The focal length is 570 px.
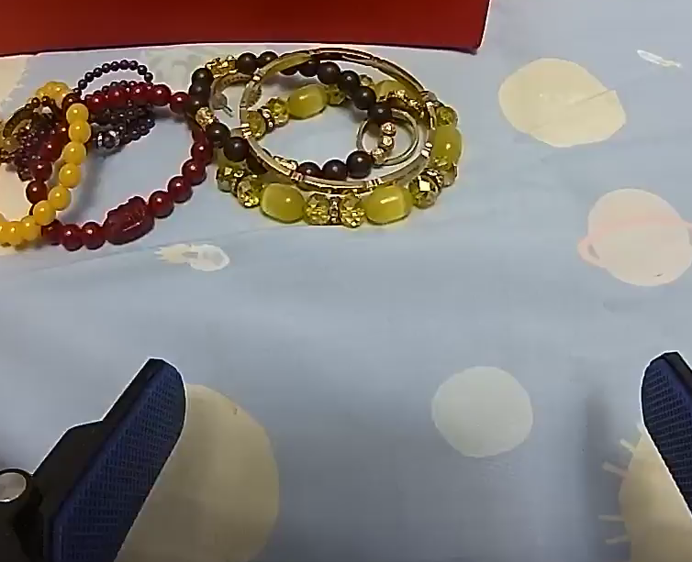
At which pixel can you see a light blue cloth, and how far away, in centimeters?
(686, 159), 17.0 centimeters

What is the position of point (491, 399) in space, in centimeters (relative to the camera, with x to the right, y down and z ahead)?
(3.5, 3.0, 13.6)

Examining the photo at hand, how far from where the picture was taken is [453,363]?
0.14 m

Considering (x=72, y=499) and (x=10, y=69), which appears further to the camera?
(x=10, y=69)

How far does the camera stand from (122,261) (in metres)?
0.16

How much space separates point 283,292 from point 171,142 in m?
0.07

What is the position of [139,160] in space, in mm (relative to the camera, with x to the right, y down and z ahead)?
(-71, -39, 182)

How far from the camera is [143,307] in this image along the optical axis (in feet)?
0.50

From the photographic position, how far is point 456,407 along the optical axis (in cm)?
13.6

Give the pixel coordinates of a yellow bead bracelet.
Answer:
[31,187]

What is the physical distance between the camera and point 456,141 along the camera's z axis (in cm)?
17.0

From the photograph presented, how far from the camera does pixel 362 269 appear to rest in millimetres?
156

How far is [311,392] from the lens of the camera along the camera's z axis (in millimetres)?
140

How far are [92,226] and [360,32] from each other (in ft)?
0.39

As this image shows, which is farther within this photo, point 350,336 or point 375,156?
point 375,156

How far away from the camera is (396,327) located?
14.7cm

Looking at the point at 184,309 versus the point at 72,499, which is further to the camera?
the point at 184,309

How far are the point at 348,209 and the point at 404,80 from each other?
5.2 cm

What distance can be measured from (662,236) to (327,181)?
0.339ft

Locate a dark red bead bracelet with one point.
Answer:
[136, 215]
